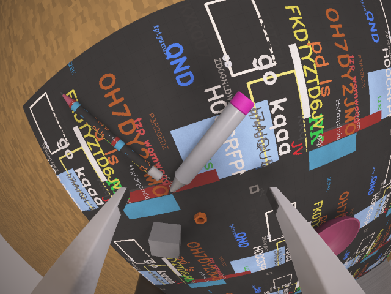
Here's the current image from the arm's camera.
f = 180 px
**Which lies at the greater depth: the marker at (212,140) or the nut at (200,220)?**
the nut

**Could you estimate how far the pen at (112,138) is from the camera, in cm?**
15.7cm

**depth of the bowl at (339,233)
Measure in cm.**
21.5cm

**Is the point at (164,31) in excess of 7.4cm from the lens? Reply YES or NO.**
YES

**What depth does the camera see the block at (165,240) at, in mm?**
186mm

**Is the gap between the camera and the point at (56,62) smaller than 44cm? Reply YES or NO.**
NO

